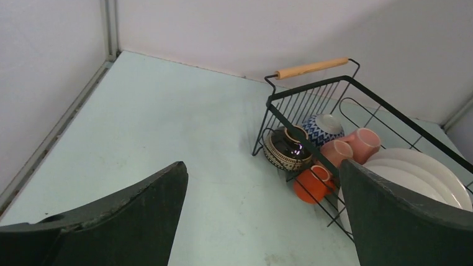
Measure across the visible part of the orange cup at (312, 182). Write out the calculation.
Real size ≈ 6.2 cm
Opposite edges: (303, 171), (323, 197)
Size in pixels = sqrt((323 - 303)^2 + (197 - 171)^2) = 33 px
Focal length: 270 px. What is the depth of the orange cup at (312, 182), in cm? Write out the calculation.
Distance from the camera = focal length * real size / size in pixels = 270 * 6.2 / 33 = 50.7 cm
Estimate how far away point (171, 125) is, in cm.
59.3
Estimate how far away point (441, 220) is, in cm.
6.4
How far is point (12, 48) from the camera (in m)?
0.387
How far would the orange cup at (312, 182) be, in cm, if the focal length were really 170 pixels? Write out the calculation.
Distance from the camera = focal length * real size / size in pixels = 170 * 6.2 / 33 = 31.9 cm
